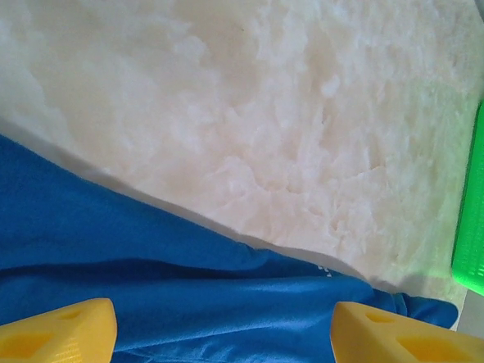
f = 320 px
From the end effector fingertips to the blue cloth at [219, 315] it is 118mm.
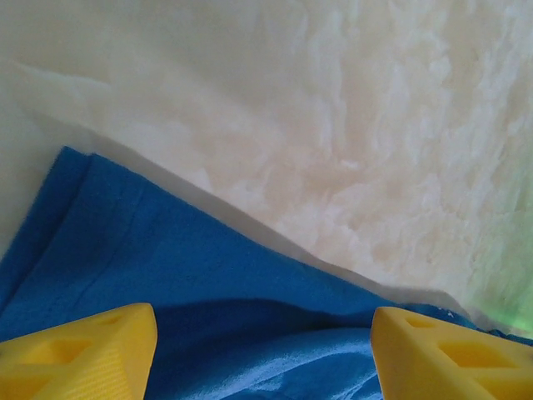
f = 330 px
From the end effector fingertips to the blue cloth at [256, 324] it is 71mm.
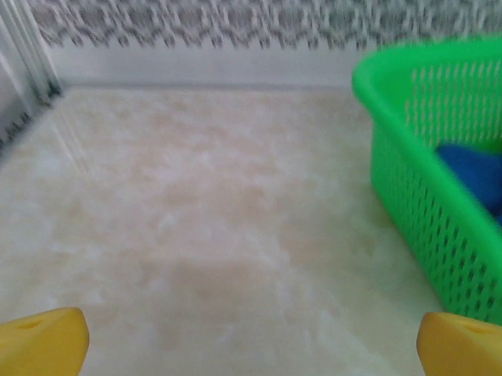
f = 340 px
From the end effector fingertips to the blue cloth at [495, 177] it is 219mm.
